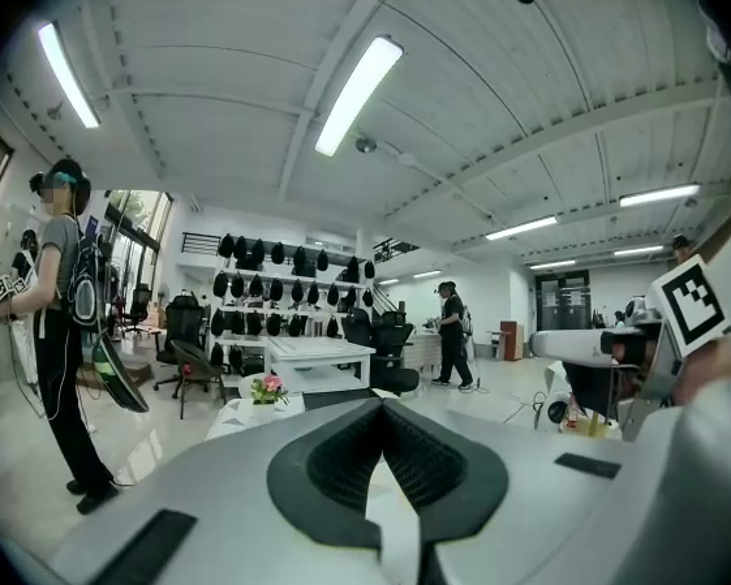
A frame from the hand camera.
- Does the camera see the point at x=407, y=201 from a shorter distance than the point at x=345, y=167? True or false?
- false
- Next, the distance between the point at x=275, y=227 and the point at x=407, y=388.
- distance from the point at x=275, y=227 to the point at x=407, y=388 is roughly 7.40m
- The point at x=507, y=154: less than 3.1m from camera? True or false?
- true
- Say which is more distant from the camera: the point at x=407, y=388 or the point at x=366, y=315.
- Comparing the point at x=407, y=388 with the point at x=366, y=315, the object at greater depth is the point at x=366, y=315.
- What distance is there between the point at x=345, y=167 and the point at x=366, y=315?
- The Euclidean distance from the point at x=345, y=167 to the point at x=366, y=315 measures 1.86m.
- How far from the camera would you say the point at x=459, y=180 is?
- Looking through the camera, the point at x=459, y=180 is about 2.09m away.
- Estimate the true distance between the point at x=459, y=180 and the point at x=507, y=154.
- The real-world distance between the point at x=459, y=180 and the point at x=507, y=154 is approximately 0.65m.
